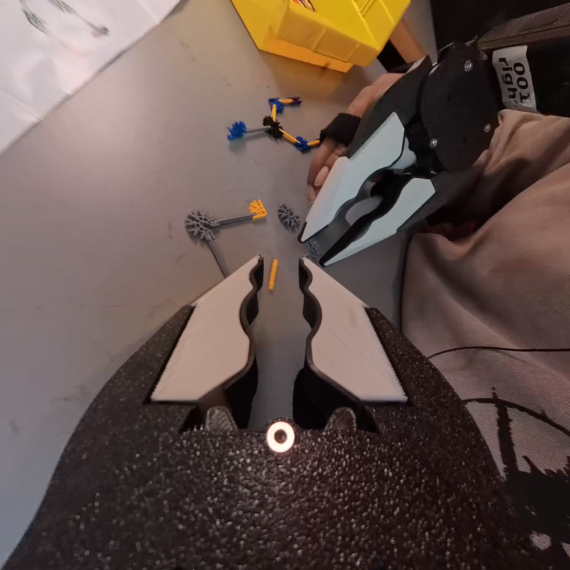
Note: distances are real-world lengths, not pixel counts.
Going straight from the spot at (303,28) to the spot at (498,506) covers 0.37 meters.
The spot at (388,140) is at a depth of 0.16 meters.
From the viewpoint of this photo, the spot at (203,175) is 0.18 meters away.
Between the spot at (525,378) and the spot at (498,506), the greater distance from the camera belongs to the spot at (525,378).
